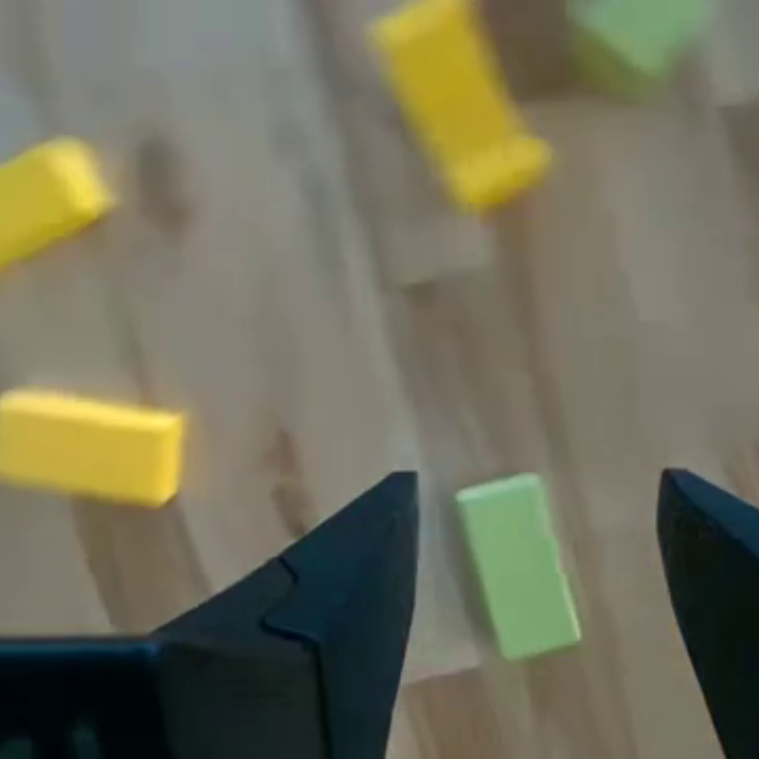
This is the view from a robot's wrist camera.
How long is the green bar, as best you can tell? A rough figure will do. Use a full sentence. The span of the green bar along its longest direction is 0.07 meters.
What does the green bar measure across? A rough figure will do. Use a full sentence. A gripper closing on the green bar needs an opening of about 0.03 meters.
